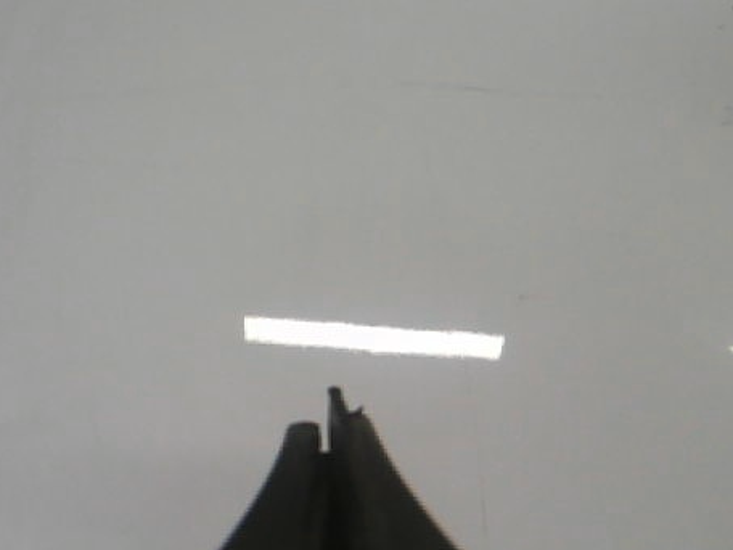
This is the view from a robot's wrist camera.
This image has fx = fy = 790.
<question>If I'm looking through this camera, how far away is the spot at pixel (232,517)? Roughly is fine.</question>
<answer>35 cm</answer>
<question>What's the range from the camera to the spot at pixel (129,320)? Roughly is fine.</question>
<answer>36 cm</answer>
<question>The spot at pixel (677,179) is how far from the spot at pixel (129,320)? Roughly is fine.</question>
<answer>26 cm</answer>
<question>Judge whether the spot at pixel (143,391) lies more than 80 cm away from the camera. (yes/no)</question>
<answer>No</answer>
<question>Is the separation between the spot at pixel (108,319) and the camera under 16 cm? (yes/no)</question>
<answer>No</answer>
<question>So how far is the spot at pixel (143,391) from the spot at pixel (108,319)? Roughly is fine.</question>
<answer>4 cm</answer>
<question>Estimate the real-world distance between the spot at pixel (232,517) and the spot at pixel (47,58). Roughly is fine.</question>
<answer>23 cm</answer>
